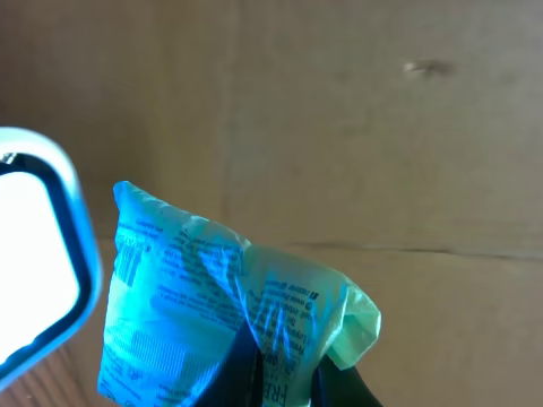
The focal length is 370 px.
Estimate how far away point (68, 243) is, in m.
0.139
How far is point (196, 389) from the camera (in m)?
0.094
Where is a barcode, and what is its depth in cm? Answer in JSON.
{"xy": [129, 248], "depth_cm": 10.4}
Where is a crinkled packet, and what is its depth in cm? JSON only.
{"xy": [200, 282], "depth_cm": 9.4}
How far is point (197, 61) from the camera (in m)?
0.178
